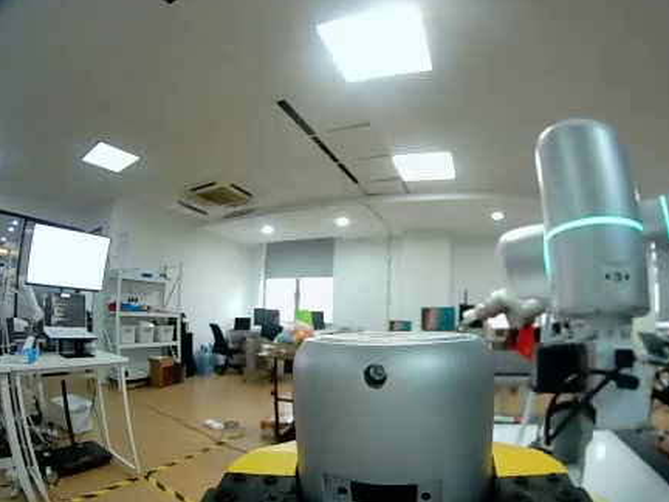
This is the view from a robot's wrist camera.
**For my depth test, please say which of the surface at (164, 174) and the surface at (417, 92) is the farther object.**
surface at (164, 174)

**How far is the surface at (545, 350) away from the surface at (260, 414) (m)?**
3.34

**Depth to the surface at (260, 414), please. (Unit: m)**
3.01

